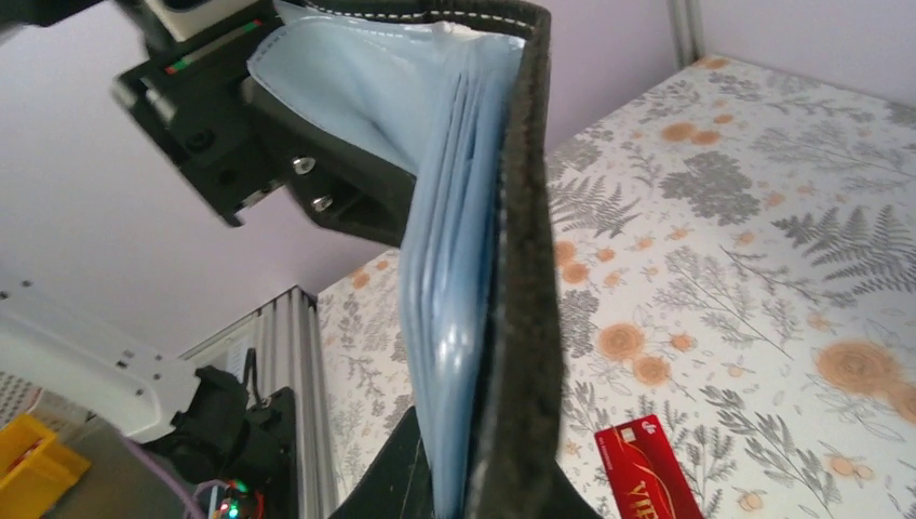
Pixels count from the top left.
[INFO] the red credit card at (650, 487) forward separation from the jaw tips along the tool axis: 17.3 centimetres.
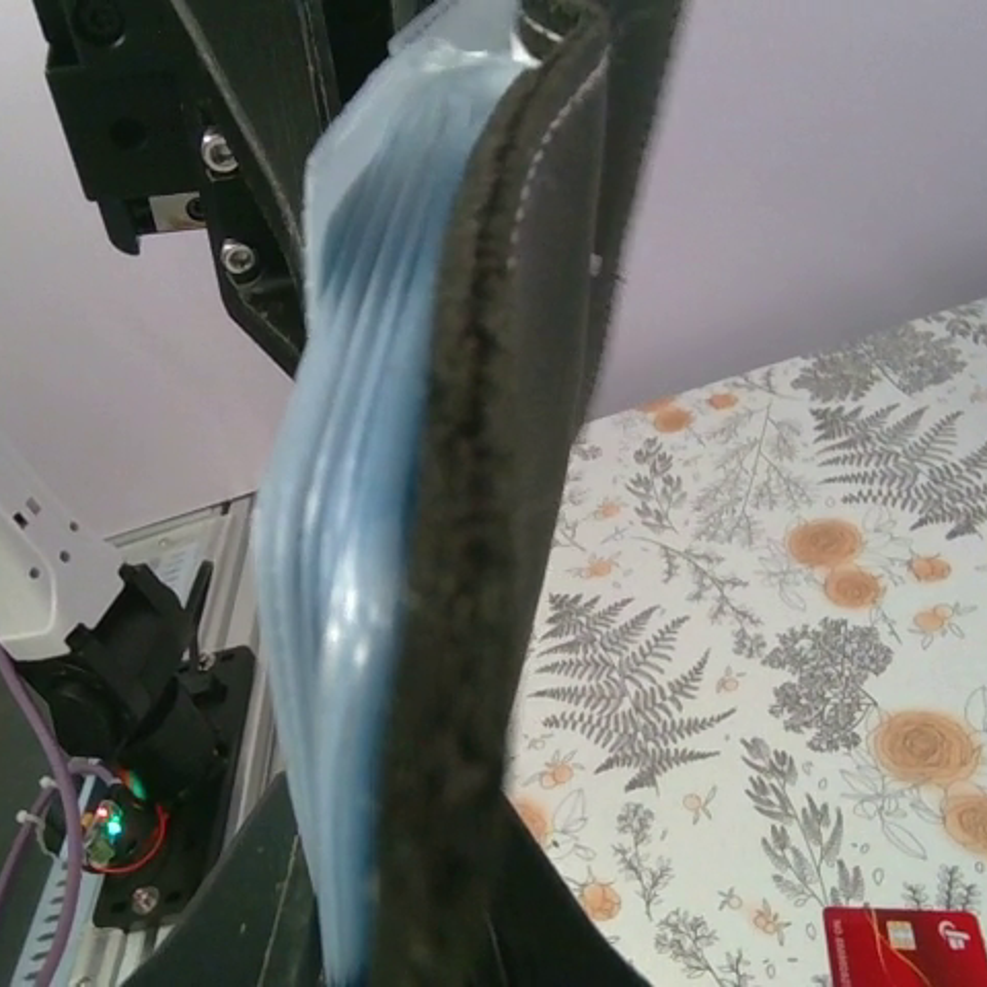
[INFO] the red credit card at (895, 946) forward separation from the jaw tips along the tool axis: 16.7 centimetres.
